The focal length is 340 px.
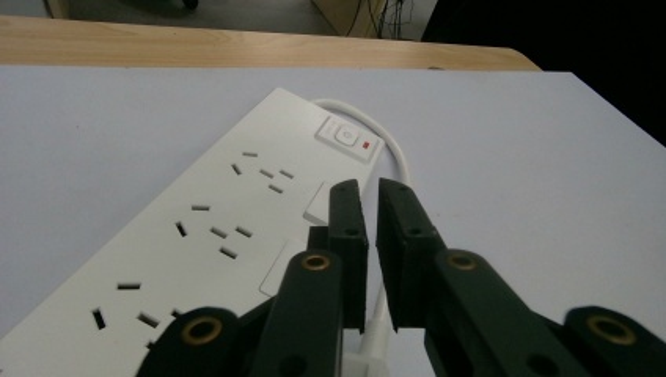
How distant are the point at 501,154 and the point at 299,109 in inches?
7.85

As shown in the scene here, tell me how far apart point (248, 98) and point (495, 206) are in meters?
0.207

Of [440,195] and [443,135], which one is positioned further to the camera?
[443,135]

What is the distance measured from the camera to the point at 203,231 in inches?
5.98

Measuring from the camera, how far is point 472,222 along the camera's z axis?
245mm

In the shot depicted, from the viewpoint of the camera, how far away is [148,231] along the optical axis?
144mm

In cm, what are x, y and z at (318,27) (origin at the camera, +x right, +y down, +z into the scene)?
(-8.0, -83.8, 176.4)

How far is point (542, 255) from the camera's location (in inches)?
9.67

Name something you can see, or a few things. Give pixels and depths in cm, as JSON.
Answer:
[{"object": "switch", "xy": [347, 139], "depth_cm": 21.8}]

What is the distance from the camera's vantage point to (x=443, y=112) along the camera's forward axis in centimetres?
33.1

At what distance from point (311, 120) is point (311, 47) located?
187 millimetres

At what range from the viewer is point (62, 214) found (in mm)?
162

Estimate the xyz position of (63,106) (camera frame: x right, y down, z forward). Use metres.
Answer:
(-0.161, -0.050, 0.202)

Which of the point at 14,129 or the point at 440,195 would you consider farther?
the point at 440,195

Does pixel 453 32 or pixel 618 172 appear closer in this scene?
pixel 618 172

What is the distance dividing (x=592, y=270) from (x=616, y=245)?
51 mm

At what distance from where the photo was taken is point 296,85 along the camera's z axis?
28.5 centimetres

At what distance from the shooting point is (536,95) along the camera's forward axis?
0.429 m
